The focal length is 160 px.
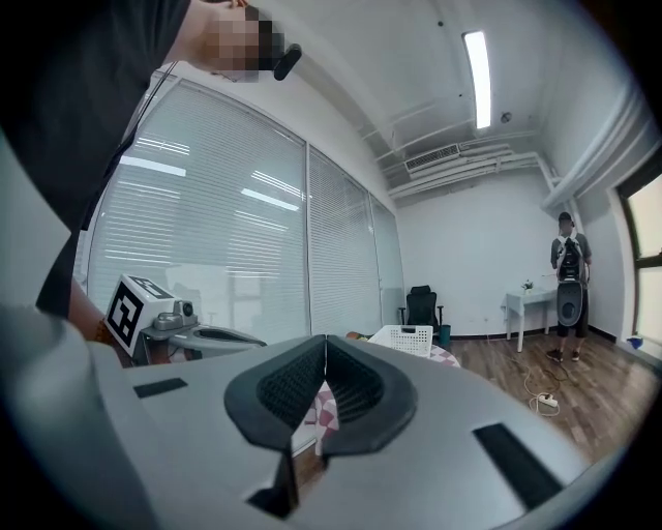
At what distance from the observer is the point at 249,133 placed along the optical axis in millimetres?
772

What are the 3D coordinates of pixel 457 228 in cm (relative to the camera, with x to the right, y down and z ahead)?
(226.9, -54.9, 223.9)

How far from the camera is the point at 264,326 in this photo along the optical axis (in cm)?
72.3

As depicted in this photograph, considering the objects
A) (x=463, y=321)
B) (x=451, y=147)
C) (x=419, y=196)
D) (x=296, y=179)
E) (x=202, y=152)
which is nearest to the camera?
(x=202, y=152)

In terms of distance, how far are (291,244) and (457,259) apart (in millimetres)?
2759

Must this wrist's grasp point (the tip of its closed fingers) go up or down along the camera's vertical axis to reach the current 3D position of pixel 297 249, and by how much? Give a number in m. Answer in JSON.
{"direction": "up", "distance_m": 0.113}

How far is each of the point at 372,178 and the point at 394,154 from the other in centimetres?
88.4

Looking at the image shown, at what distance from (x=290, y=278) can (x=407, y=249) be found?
260.7 centimetres

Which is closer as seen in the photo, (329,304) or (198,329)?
(198,329)

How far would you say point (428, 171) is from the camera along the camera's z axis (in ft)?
6.890

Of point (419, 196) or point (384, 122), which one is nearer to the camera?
point (384, 122)

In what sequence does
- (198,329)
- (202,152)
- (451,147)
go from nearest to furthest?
(198,329)
(202,152)
(451,147)

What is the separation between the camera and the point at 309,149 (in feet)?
3.903

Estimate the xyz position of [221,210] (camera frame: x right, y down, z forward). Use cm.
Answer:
(-50.6, -23.3, 64.1)

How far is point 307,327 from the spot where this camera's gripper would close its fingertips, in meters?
0.913

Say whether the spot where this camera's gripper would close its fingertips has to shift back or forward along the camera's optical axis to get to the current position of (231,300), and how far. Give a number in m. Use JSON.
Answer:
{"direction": "forward", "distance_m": 0.520}

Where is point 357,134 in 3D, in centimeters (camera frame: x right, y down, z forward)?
(48.3, -207.2, 214.0)

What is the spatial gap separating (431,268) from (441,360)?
2273mm

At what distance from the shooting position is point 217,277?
23.52 inches

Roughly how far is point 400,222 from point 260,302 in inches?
119.15

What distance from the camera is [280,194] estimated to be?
91.6 cm

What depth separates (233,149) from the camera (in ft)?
2.265

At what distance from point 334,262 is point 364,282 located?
0.501 meters

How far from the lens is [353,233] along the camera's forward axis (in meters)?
1.509

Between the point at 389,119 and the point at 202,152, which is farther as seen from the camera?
the point at 389,119

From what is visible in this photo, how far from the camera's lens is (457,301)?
2.153 m

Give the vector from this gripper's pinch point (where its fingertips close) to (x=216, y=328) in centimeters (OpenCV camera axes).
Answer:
(-14.6, 4.2, 7.0)
